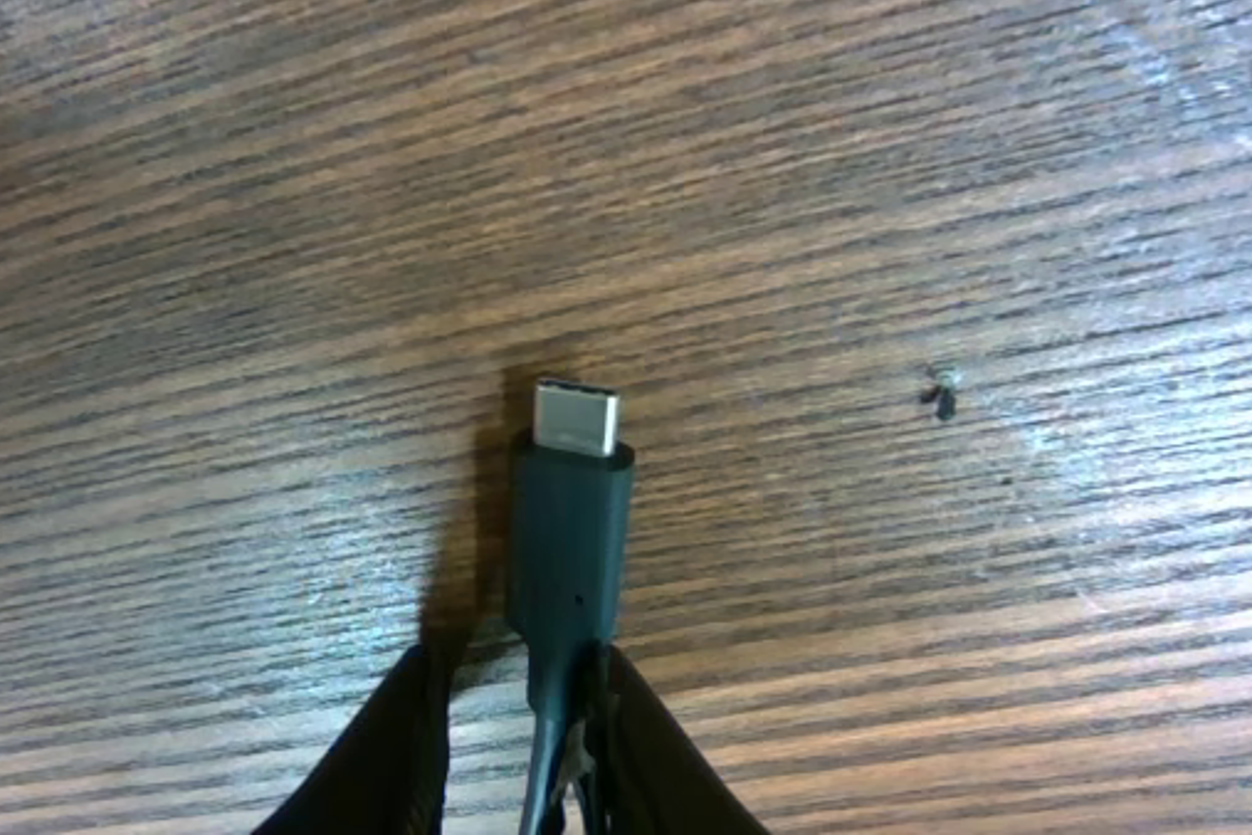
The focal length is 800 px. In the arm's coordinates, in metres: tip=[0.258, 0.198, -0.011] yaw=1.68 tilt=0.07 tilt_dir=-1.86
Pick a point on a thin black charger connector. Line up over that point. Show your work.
Thin black charger connector: pixel (571, 463)
Going straight down, the gripper lands at: (516, 682)
Gap right in the image ~ 0.005 m
Gap up in the image ~ 0.031 m
Image right, in the arm's axes = (cos(yaw), sin(yaw)) = (cos(1.68), sin(1.68)) = (-0.109, 0.994)
Image up, in the arm's axes = (-sin(yaw), cos(yaw)) = (-0.994, -0.109)
Move = gap right * image right + gap up * image up = 0.005 * (-0.109, 0.994) + 0.031 * (-0.994, -0.109) = (-0.031, 0.002) m
New position = tip + move = (0.258, 0.198) + (-0.031, 0.002) = (0.227, 0.200) m
Length of the move = sqrt((-0.031)**2 + 0.002**2) = 0.031 m
Lined up before moving (within 0.02 m)? 0.031 >= 0.02, so no
